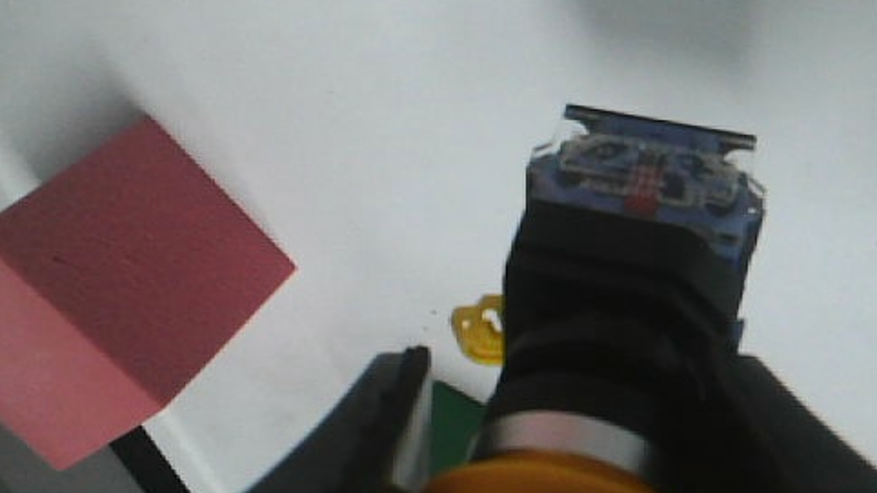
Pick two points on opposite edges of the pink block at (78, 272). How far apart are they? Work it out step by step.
Physical span ~ 5.8 cm
Edge pixels: (12, 205), (187, 383)
Span in pixels = sqrt((187 - 12)**2 + (383 - 205)**2) = 250 px
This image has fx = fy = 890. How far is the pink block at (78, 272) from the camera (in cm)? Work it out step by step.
Depth = focal length * physical span / span in pixels = 890 * 5.8 / 250 = 20.6 cm
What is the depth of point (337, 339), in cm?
27.6
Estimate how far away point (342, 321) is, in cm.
27.1
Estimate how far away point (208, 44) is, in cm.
23.0
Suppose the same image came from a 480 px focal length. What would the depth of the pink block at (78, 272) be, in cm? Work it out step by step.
Depth = focal length * physical span / span in pixels = 480 * 5.8 / 250 = 11.1 cm
